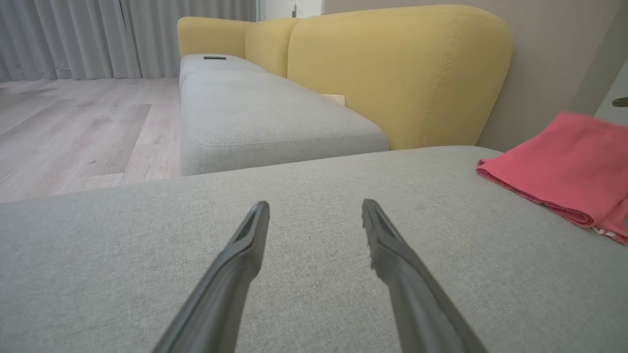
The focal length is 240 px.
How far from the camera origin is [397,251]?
0.247ft

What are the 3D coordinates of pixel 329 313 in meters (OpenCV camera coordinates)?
(0.011, 0.086, 0.162)

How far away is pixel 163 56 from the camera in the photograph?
2.921 m

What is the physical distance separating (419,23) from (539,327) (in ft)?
2.421

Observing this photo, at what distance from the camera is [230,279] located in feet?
0.222

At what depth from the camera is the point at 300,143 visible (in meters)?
0.584

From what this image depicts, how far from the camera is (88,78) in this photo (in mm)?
2671

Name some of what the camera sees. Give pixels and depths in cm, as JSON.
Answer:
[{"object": "garment", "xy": [564, 162], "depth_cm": 34.1}]

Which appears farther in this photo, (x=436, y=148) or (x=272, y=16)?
(x=272, y=16)

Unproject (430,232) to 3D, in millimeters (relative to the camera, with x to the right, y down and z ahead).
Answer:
(118, 46, 241)

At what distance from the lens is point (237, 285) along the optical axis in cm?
7.0

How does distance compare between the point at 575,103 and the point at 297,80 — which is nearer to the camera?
the point at 575,103

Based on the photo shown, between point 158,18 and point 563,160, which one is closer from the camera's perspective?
point 563,160

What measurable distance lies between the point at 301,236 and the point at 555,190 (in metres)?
0.357

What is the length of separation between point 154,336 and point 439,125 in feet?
2.451

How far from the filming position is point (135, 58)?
9.179 ft

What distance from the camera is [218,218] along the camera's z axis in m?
0.235

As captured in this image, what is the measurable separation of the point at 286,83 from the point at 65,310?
3.727 ft
